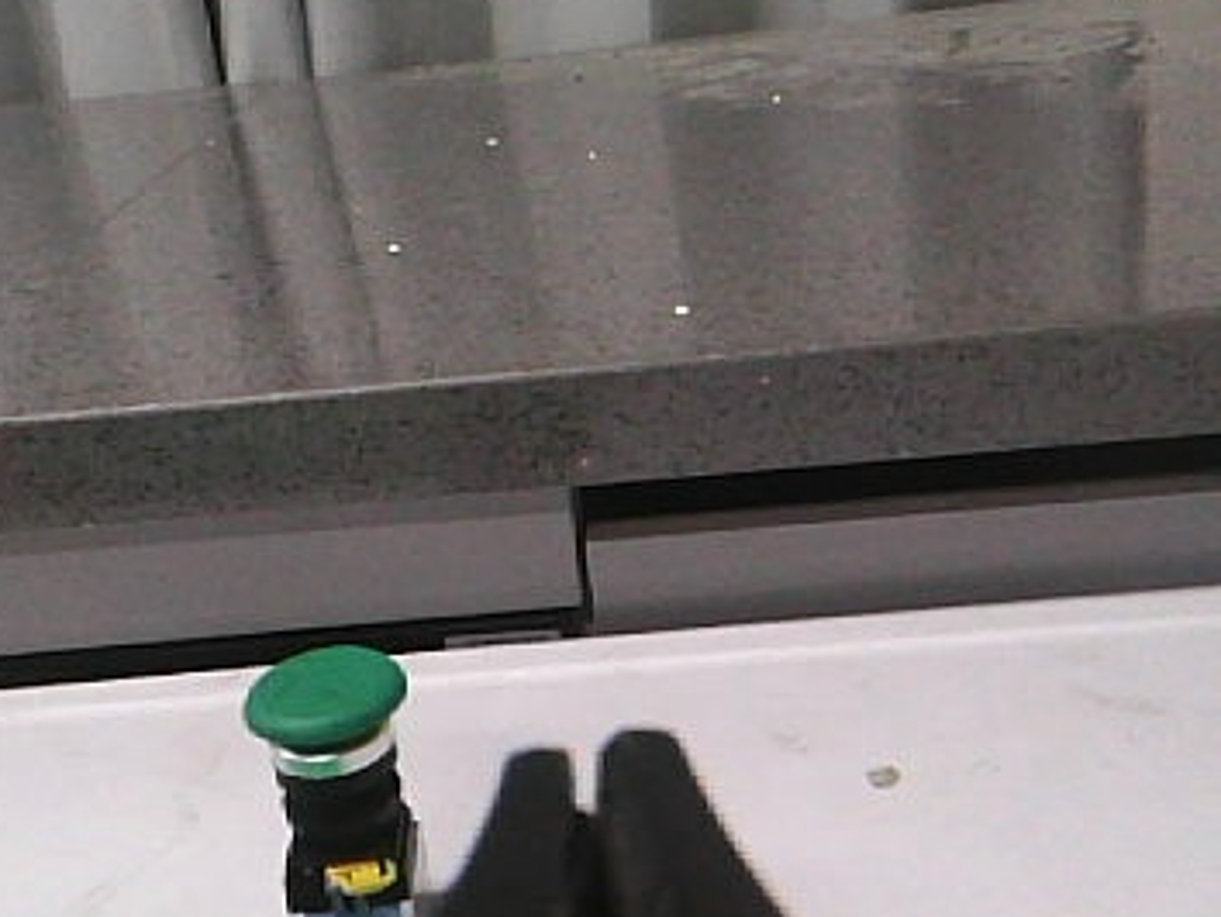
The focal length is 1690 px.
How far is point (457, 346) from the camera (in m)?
0.564
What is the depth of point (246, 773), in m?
0.515
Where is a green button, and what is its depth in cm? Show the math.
Location: (322, 701)
Opposite edges: (250, 698), (401, 698)
Apparent span = 401 - 250 = 151 px
Physical span: about 3.6 cm
Distance = focal length * physical span / apparent span = 1690 * 3.6 / 151 = 40.3 cm
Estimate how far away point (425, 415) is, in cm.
53.3
